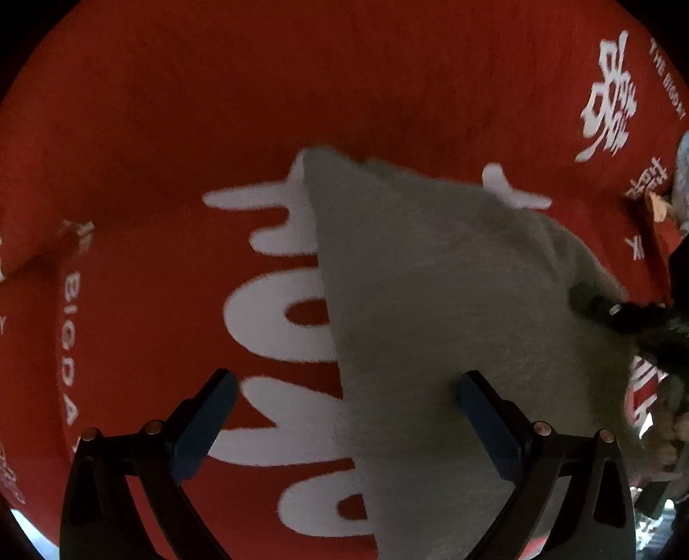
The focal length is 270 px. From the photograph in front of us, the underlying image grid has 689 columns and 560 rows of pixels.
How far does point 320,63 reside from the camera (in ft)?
0.38

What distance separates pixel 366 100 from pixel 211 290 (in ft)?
0.57

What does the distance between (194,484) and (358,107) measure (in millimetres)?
295

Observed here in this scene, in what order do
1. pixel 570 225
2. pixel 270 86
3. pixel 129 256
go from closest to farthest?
pixel 270 86 → pixel 129 256 → pixel 570 225

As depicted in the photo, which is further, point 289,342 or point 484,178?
point 484,178

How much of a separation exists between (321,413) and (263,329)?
6.7cm

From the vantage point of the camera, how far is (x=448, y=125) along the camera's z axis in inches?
7.03

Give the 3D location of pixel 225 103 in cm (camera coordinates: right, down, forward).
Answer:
(-7.6, -12.0, 12.8)

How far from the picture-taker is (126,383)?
5.86 inches

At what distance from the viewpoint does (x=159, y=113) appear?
112 mm

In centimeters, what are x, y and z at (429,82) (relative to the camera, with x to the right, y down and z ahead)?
(5.8, -14.3, 13.6)

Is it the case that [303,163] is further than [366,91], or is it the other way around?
[303,163]

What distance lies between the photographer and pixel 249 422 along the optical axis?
152 millimetres

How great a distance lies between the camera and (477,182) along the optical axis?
0.25 metres

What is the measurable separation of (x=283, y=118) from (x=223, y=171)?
0.07 meters

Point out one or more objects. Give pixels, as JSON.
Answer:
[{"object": "pale grey fleecy cloth", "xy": [439, 310]}]

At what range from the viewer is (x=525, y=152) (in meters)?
0.21

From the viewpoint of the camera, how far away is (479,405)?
0.09m
